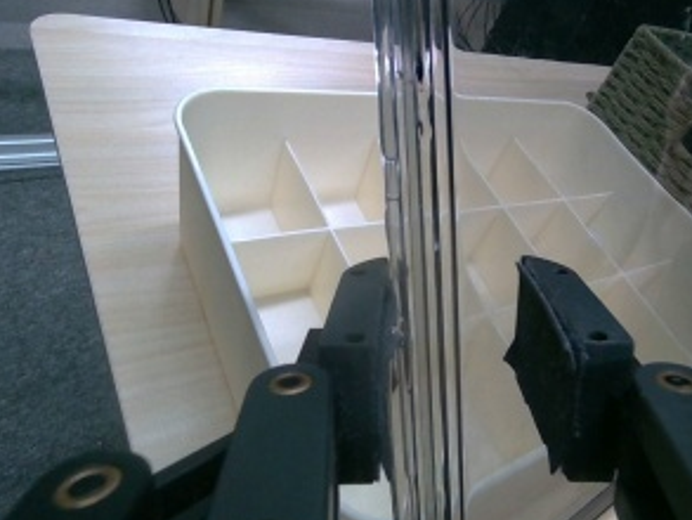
pixel (135, 152) z-depth (mm) ... 309
pixel (360, 341) range from camera (mm) ... 75
estimated depth of pixel (237, 247) (mm) ... 227
estimated 3D distance, pixel (431, 138) to pixel (204, 320) (mm) ... 199
pixel (249, 88) vs pixel (431, 138) nearer ... pixel (431, 138)
pixel (353, 178) distance to camera (mm) ... 316
measured depth of pixel (204, 320) (mm) ... 253
pixel (353, 178) distance from pixel (135, 152) (mm) ... 125
